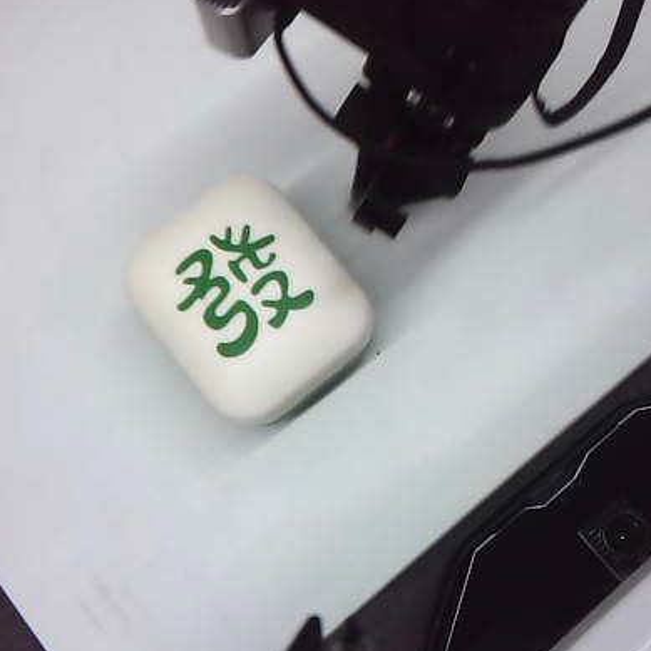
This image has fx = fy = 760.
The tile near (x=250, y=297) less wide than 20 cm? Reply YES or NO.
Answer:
YES
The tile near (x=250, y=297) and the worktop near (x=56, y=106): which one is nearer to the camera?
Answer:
tile
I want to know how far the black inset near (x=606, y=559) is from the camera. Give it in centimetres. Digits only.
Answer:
91.0
